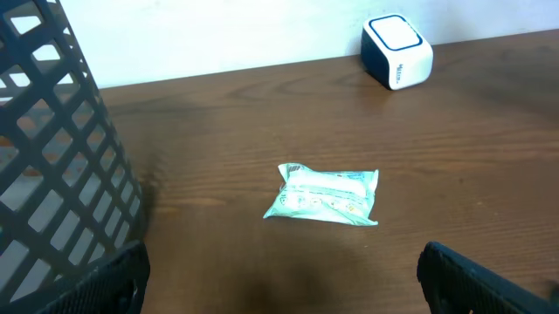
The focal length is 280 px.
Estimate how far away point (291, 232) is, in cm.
31.2
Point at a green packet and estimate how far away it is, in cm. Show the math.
Pixel: (327, 196)
Opposite edges: (280, 190), (374, 198)
Size in pixels = sqrt((374 - 280)^2 + (198 - 190)^2) = 94 px
Real size ≈ 10.9 cm
Depth = focal length * real size / size in pixels = 280 * 10.9 / 94 = 32.5 cm
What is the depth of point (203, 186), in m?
0.371
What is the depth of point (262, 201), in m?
0.345
